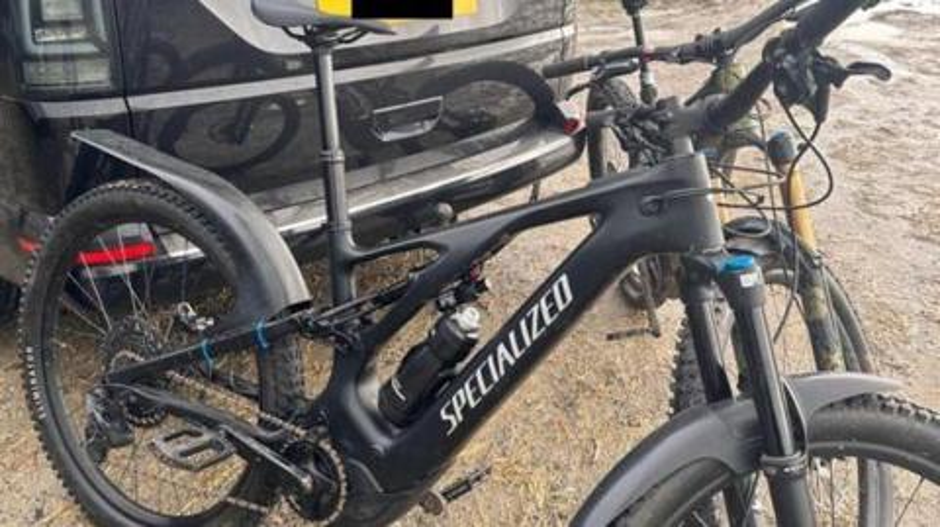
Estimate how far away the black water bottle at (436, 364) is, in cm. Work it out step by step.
Edge pixels: (479, 310), (383, 416)
Physical size ≈ 31.4 cm
Size in pixels = √((479 − 383)² + (416 − 310)²) = 143 px
Focal length ≈ 910 px
Depth = focal length × physical size / size in pixels = 910 × 31.4 / 143 = 199.8 cm
